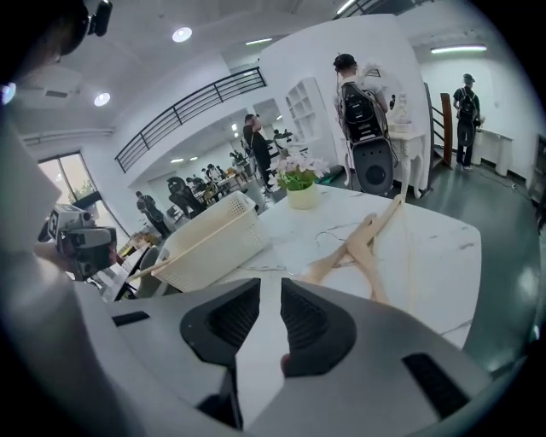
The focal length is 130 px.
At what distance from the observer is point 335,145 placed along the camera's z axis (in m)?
2.171

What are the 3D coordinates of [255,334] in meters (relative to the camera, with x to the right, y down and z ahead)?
(-0.033, 0.236, 0.204)

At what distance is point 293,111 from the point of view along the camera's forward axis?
2440 millimetres

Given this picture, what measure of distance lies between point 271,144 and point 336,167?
6.597 feet

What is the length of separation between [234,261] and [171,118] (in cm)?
527.1

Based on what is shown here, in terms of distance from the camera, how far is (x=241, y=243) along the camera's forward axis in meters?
0.347

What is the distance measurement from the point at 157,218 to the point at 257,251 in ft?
16.669

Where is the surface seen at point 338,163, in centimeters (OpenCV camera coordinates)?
(137.0, -110.1, 237.7)

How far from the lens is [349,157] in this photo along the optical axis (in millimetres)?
1621

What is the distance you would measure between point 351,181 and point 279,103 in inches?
132.63

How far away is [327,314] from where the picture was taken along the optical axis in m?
0.058

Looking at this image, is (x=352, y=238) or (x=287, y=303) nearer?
(x=287, y=303)

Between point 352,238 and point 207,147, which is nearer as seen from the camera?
point 352,238

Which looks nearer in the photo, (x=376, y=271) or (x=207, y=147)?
(x=376, y=271)

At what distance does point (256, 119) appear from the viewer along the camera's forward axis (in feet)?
7.252

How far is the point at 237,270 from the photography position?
367mm

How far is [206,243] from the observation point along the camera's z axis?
0.297 meters
